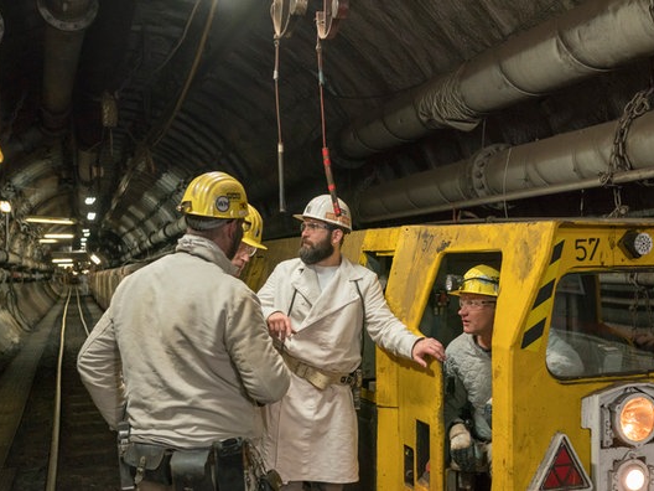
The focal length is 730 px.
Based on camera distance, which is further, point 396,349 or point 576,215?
point 576,215

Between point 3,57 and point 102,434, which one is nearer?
point 102,434

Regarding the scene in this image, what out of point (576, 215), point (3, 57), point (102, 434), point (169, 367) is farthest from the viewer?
point (3, 57)

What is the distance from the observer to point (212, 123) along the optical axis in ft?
52.7

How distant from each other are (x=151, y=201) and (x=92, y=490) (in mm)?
20137

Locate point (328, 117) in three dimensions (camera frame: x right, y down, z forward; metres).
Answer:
(0.03, -2.07, 11.74)

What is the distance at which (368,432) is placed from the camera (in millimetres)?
4588

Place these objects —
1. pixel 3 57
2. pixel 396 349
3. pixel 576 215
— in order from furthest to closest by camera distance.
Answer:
pixel 3 57, pixel 576 215, pixel 396 349

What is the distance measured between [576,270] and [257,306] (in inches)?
54.0

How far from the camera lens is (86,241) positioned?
5117 centimetres

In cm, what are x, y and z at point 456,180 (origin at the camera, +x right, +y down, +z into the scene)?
(142, -71, 789)

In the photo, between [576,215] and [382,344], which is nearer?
[382,344]

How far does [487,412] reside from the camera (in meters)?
3.65

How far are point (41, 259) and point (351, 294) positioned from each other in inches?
1852

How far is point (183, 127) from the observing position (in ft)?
57.2

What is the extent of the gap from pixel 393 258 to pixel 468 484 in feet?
5.30

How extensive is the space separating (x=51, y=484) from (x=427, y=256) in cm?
493

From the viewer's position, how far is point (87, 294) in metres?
58.0

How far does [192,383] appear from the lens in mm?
2957

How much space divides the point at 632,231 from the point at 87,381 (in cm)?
249

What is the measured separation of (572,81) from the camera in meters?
5.72

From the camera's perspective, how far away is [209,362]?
296cm

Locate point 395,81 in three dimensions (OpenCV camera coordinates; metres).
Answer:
(0.89, -2.12, 9.35)
